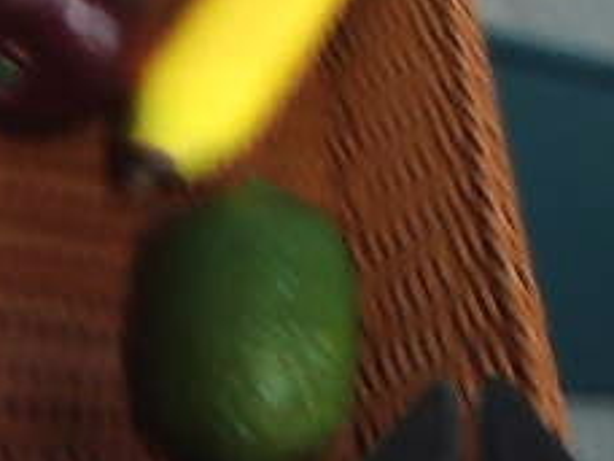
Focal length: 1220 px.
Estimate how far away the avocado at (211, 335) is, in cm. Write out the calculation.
Actual size: about 6.0 cm
Opposite edges: (125, 335), (359, 335)
Apparent size = 359 - 125 = 234 px
Depth = focal length * actual size / apparent size = 1220 * 6.0 / 234 = 31.3 cm
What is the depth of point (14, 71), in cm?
32.6
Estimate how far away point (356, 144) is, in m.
0.41
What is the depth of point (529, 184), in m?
0.46
